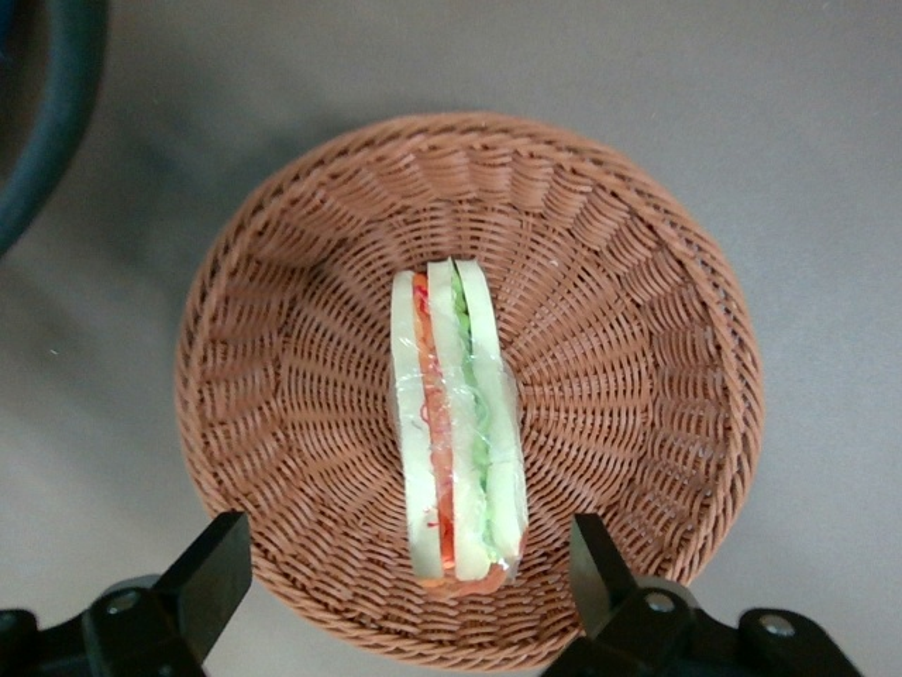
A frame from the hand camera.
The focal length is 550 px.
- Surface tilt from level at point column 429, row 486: 39°
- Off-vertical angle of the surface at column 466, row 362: 46°
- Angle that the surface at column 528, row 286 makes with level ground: 6°
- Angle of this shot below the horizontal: 76°
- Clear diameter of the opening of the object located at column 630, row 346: 0.271 m
